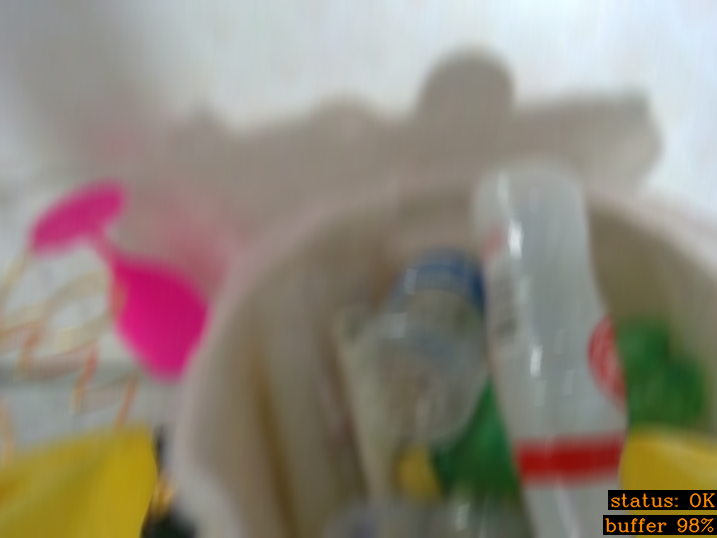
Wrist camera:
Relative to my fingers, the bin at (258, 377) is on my left.
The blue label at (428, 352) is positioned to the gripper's right.
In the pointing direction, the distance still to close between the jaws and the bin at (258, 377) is 6 inches.
